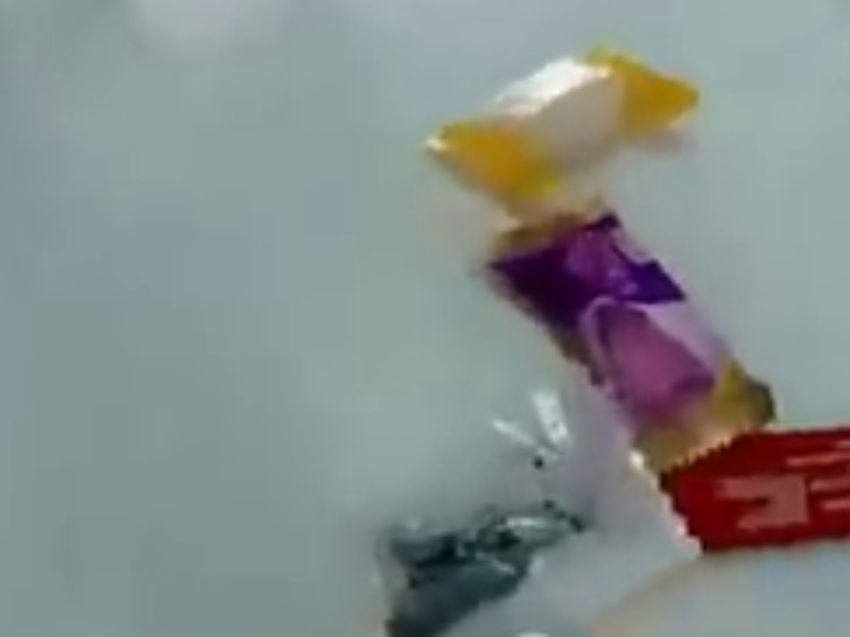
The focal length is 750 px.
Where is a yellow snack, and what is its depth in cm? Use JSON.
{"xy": [561, 120], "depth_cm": 21.6}
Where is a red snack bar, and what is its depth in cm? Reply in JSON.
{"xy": [848, 481], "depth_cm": 15.7}
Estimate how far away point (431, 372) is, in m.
0.203
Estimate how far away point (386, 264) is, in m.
0.225
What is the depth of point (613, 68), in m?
0.231
